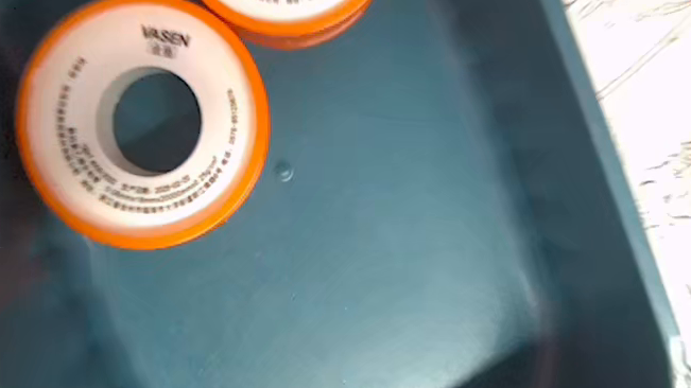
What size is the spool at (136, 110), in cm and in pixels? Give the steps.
Actual span ≈ 7.0 cm
Opposite edges: (88, 5), (195, 237)
Apparent span = √((195 - 88)² + (237 - 5)²) = 255 px
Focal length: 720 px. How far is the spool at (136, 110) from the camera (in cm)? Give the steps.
Distance = focal length · actual span / apparent span = 720 · 7.0 / 255 = 19.8 cm
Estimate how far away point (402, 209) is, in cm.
24.3
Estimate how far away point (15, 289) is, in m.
0.189
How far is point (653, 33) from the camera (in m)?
0.260
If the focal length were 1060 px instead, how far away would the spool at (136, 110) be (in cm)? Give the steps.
Distance = focal length · actual span / apparent span = 1060 · 7.0 / 255 = 29.1 cm
